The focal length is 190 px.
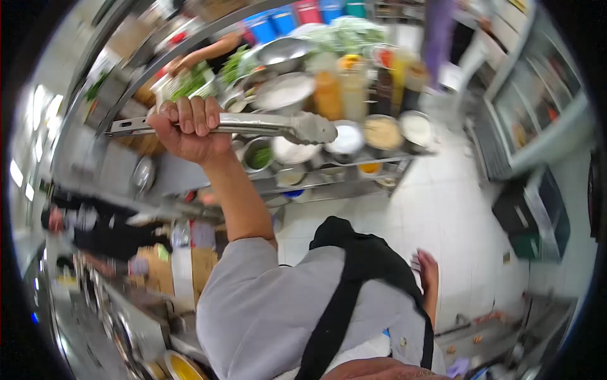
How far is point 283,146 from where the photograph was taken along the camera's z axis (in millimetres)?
549

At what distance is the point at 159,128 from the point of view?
0.165 meters

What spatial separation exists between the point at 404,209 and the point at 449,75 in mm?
1099

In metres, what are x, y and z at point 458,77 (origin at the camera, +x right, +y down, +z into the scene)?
(1.092, -0.832, 0.895)

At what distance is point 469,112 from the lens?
1046 mm

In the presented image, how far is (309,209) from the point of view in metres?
1.500

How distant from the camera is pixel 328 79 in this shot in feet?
1.534

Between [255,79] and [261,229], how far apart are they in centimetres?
60.3

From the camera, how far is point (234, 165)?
27.9 cm

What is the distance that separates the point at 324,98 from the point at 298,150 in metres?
0.166

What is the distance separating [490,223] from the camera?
98.1 centimetres

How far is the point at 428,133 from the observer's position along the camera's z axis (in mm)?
506

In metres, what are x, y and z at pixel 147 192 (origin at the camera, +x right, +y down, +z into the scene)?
(-1.007, 0.002, 0.910)

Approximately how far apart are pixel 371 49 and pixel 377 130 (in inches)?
14.05

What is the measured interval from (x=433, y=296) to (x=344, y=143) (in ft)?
1.704

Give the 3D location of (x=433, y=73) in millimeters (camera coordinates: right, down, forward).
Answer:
(377, -356, 410)

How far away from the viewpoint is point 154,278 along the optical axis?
5.291 ft

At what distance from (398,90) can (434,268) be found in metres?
0.541
